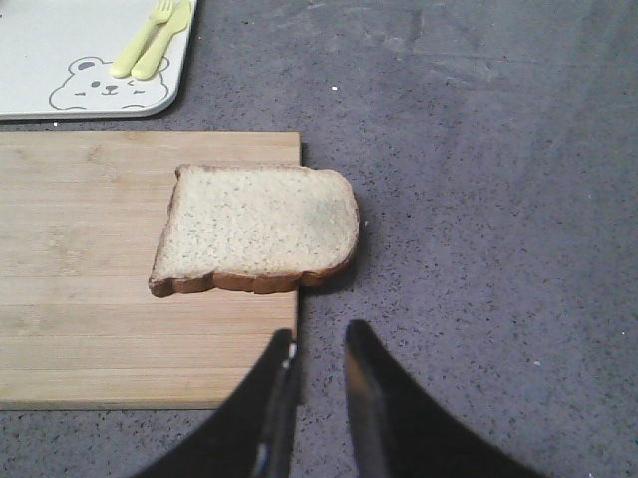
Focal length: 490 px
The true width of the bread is 135 mm.
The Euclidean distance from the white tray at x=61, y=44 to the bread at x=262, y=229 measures 380 mm.
